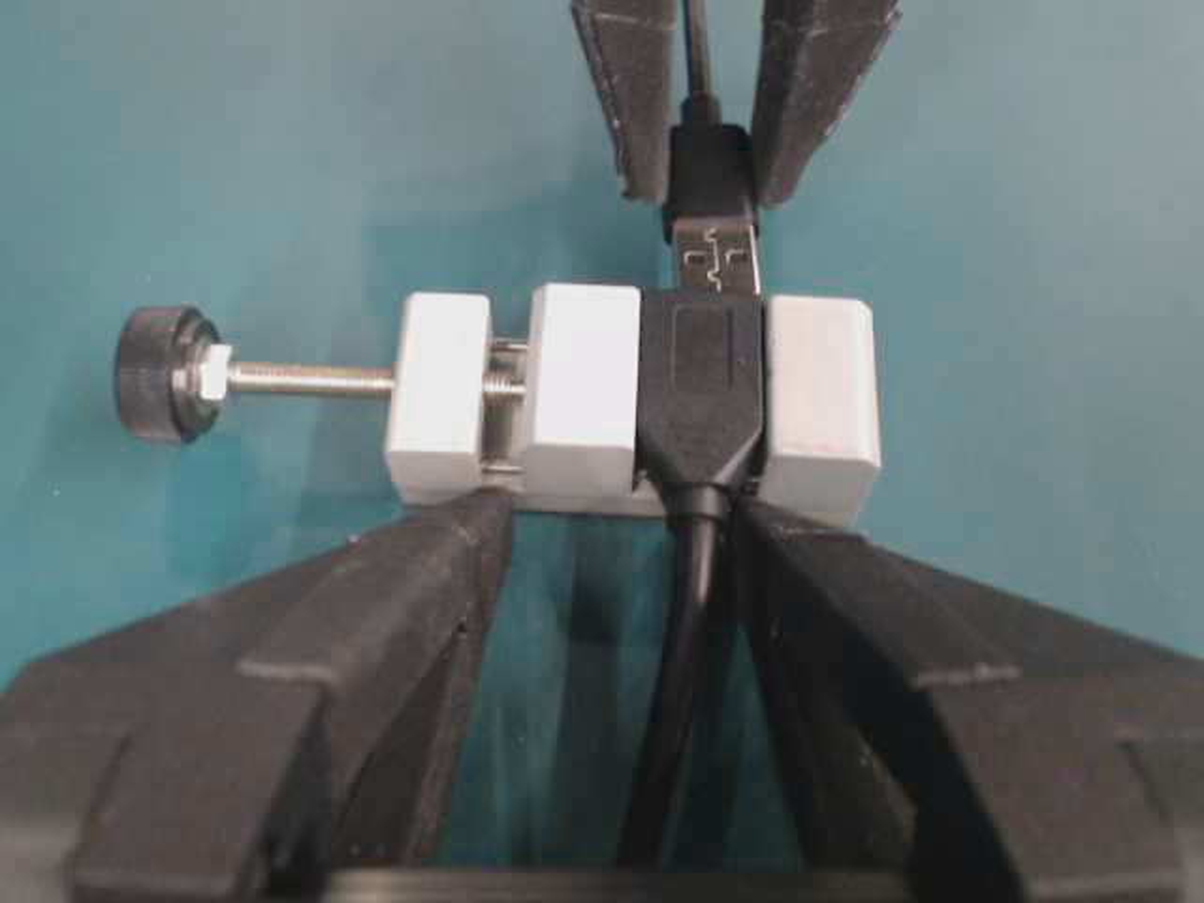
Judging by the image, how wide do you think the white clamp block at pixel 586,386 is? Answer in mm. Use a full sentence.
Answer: The span of the white clamp block at pixel 586,386 from edge to edge is 14 mm.
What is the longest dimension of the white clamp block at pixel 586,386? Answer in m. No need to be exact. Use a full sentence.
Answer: End to end, the white clamp block at pixel 586,386 spans about 0.03 m.
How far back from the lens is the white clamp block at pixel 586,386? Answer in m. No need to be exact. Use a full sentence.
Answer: From the viewpoint of this photo, the white clamp block at pixel 586,386 is 0.15 m away.
